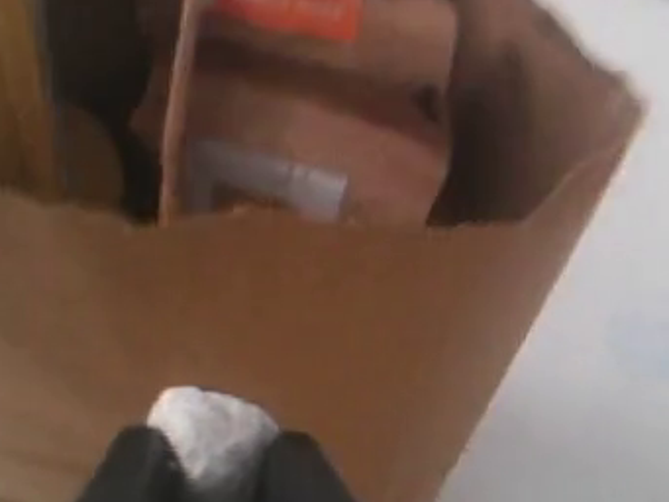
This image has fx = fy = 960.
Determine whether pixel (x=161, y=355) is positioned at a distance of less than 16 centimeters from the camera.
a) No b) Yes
a) No
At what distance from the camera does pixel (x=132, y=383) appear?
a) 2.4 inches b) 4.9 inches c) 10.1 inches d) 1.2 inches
c) 10.1 inches
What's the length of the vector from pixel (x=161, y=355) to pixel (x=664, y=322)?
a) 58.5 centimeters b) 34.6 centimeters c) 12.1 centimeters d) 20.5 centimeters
b) 34.6 centimeters
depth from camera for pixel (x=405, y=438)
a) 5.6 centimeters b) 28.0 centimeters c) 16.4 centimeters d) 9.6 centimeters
b) 28.0 centimeters
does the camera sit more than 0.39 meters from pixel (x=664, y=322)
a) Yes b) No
a) Yes
